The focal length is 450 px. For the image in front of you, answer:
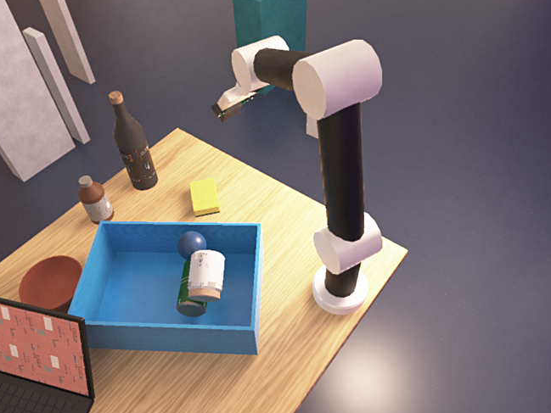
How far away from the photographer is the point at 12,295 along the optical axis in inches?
41.65

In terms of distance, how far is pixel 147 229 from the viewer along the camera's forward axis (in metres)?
1.05

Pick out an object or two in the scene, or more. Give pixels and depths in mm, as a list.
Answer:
- jar (205, 276): 928 mm
- bottle (132, 146): 1143 mm
- ball (190, 244): 987 mm

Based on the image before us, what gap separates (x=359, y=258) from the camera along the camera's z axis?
87.2cm

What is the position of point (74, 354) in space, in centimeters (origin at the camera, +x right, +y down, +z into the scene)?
(-38.3, 28.1, 84.4)

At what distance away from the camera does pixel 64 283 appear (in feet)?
3.52

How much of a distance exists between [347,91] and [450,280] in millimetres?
1362

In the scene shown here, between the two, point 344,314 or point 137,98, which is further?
point 137,98

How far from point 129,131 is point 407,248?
1261 mm

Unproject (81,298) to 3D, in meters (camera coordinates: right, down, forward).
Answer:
(-0.411, 0.195, 0.941)

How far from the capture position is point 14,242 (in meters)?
1.97

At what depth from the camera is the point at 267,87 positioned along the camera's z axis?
259.9 cm

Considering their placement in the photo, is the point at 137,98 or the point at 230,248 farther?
the point at 137,98

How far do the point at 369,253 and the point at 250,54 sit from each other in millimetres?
471

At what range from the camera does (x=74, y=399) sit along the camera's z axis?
0.89 meters

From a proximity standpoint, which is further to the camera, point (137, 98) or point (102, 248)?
point (137, 98)

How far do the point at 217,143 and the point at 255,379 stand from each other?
1.61 meters

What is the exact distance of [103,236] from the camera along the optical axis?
1.05 meters
